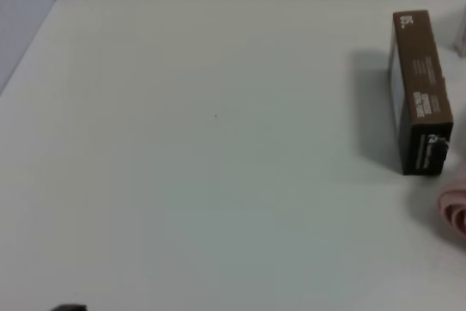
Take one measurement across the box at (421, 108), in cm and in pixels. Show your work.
Physical size ≈ 15.6 cm
Edge pixels: (406, 12), (432, 175)
Apparent size = √((432 − 406)² + (175 − 12)²) = 165 px
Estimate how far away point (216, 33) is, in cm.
59.9
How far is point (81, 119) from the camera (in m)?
0.522
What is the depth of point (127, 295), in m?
0.397
